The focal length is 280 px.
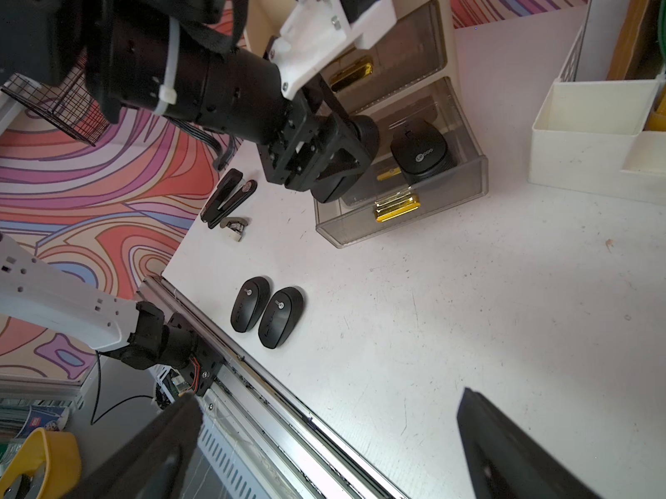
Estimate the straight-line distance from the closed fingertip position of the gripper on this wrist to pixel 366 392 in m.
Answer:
0.298

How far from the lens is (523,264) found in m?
0.339

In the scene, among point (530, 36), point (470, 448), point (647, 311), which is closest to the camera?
point (470, 448)

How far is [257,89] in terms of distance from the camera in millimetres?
204

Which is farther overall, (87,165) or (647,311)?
(87,165)

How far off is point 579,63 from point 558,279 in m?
0.273

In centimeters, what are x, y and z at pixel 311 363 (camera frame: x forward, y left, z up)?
(41.7, 3.2, -15.8)

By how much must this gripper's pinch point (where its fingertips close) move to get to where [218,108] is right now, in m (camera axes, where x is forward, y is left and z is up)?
(0.101, 0.081, 0.143)

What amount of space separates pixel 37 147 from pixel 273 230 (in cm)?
47.4

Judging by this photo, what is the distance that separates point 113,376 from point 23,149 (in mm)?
461

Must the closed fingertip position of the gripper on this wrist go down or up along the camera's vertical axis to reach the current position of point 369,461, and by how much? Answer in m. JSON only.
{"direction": "down", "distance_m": 0.185}

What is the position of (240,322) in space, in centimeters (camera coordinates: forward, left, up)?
(49.1, 16.2, -11.9)

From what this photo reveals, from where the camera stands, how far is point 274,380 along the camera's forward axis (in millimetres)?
442

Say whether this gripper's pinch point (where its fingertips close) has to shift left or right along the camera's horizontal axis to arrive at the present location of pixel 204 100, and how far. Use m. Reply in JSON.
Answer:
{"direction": "left", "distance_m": 0.088}

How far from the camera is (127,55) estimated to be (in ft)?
0.517

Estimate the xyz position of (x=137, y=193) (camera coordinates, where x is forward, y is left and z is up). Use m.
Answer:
(0.679, 0.474, 0.127)

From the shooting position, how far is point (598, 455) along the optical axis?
250 millimetres

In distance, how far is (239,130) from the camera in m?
0.218

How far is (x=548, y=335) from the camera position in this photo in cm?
30.1

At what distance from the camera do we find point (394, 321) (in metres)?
0.384

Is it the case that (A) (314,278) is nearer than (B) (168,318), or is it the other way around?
(A) (314,278)

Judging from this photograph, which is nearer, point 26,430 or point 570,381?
point 570,381

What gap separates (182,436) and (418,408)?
1.012ft

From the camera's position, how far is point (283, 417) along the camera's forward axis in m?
0.408

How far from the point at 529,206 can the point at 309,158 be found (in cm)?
30.3

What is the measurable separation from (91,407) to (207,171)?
58.6cm

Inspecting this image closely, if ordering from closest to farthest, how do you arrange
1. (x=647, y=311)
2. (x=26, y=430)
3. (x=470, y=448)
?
1. (x=470, y=448)
2. (x=647, y=311)
3. (x=26, y=430)
